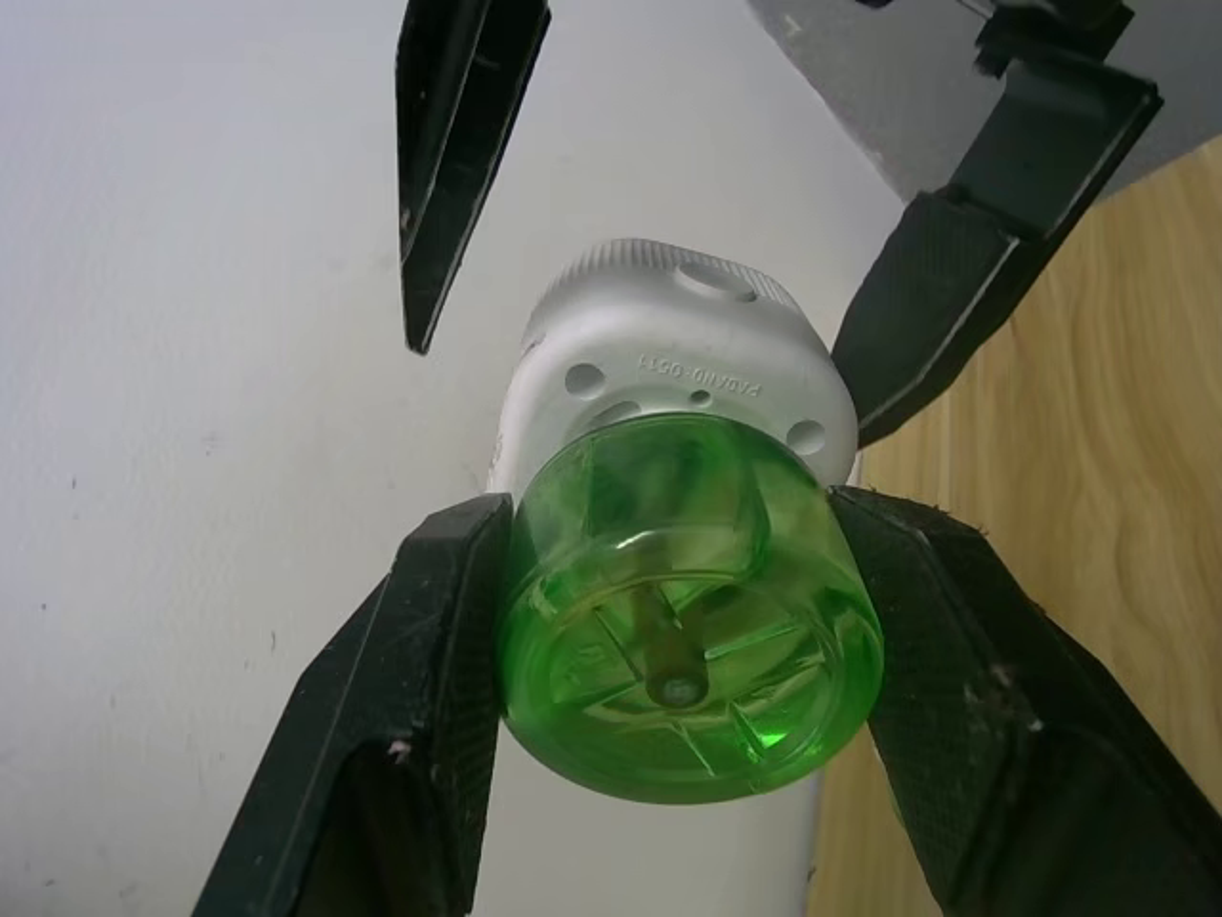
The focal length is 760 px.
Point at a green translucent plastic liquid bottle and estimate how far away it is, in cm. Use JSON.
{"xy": [690, 640], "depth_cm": 7.7}
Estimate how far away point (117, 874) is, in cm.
16.6
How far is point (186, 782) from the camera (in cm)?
18.1
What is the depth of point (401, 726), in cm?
5.8
